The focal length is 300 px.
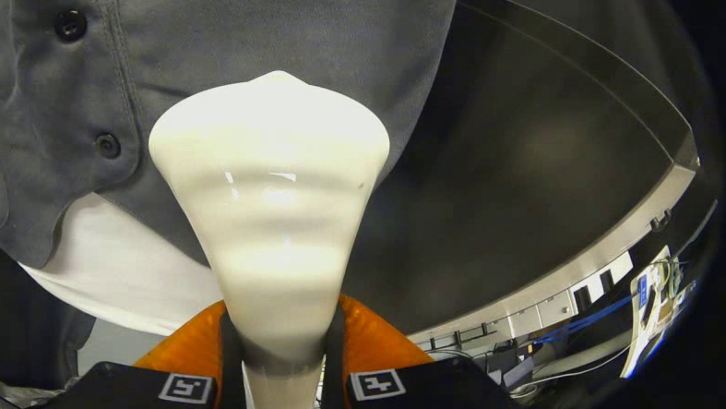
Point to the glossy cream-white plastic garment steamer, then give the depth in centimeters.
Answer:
[269,202], 10.6 centimeters

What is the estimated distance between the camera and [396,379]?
0.077 meters

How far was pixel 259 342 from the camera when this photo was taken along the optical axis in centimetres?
10.6

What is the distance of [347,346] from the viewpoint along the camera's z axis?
104 millimetres

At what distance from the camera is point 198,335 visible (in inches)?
3.76

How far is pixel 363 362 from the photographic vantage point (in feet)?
0.307

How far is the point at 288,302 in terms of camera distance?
0.355ft

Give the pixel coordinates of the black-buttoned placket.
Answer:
(74, 83)
